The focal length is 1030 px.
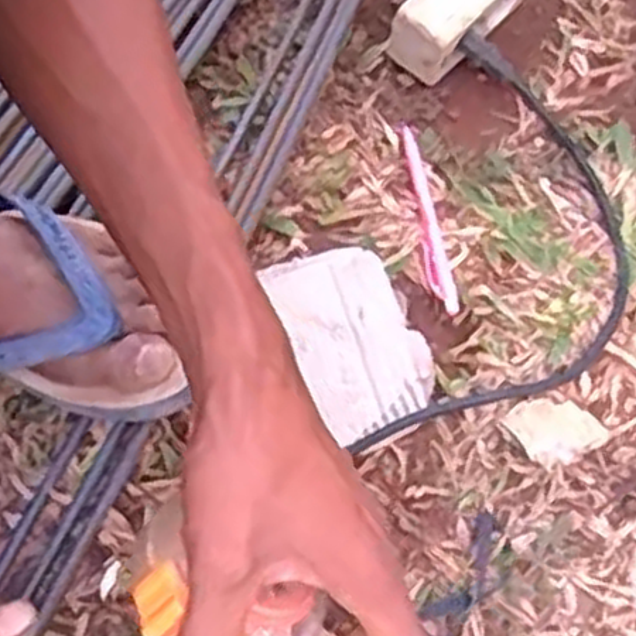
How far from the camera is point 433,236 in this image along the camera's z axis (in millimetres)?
623

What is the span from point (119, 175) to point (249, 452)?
11.8 cm

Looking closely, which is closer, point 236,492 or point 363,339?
point 236,492

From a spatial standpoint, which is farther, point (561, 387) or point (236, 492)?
point (561, 387)

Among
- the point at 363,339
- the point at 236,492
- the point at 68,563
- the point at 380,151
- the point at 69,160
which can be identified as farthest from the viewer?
the point at 380,151

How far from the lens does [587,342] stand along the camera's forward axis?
583 millimetres

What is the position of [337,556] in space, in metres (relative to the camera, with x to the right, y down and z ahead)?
(0.007, 0.088, 0.383)

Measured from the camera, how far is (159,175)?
0.394 m

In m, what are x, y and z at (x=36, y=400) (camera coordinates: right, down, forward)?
(-0.160, 0.047, 0.595)

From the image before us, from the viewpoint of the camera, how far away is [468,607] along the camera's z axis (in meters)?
0.526

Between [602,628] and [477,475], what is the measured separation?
101 millimetres

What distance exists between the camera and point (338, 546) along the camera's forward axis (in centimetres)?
38.2

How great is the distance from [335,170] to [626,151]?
0.611 ft

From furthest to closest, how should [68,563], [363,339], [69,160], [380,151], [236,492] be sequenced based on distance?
[380,151] → [363,339] → [68,563] → [69,160] → [236,492]

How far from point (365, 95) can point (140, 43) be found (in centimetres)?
30.6

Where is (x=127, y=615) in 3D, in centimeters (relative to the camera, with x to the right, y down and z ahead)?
(-9.5, 14.9, 52.5)

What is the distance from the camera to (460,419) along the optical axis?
1.866 feet

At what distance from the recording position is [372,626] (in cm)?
39.6

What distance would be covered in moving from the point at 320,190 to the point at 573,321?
180 millimetres

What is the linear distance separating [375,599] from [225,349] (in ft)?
0.364

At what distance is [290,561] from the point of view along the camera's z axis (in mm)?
381

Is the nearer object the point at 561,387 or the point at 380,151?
the point at 561,387

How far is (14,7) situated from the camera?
403 millimetres
